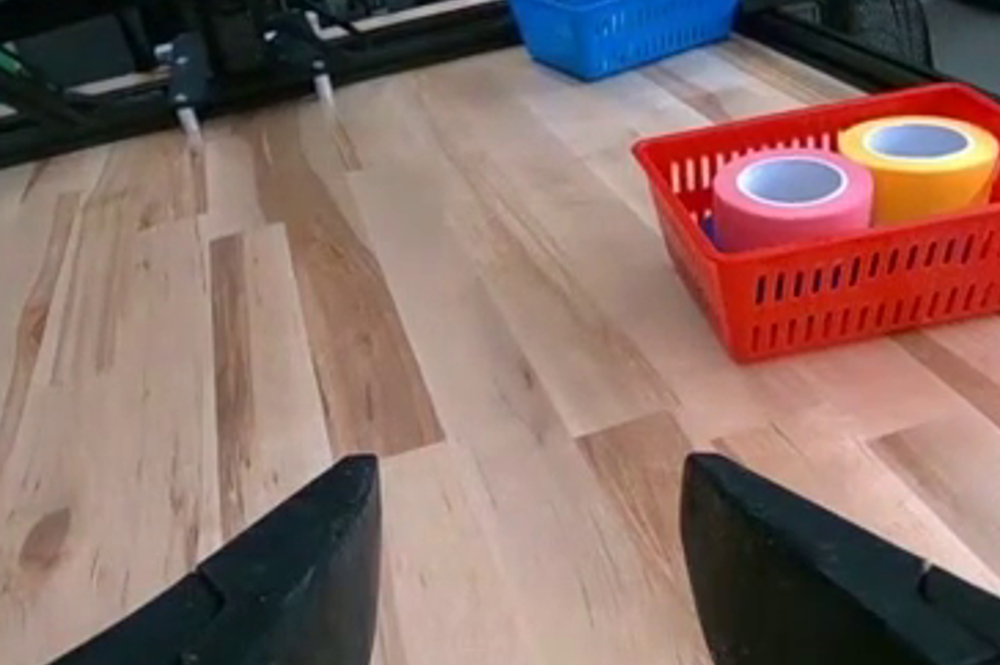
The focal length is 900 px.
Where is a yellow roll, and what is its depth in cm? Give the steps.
Location: (927, 155)
Endpoints: (872, 174), (998, 147)
Apparent span = sqrt((998 - 872)^2 + (174 - 147)^2) = 129 px
True span ≈ 4.9 cm
Depth = focal length * true span / apparent span = 900 * 4.9 / 129 = 34.2 cm
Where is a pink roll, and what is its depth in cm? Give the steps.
Location: (792, 196)
Endpoints: (715, 208), (873, 181)
Apparent span = sqrt((873 - 715)^2 + (208 - 181)^2) = 160 px
True span ≈ 5.8 cm
Depth = focal length * true span / apparent span = 900 * 5.8 / 160 = 32.6 cm
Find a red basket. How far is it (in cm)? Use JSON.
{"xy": [946, 267], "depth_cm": 33.0}
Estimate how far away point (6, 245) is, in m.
0.562
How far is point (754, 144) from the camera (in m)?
0.402
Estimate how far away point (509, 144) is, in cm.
56.6
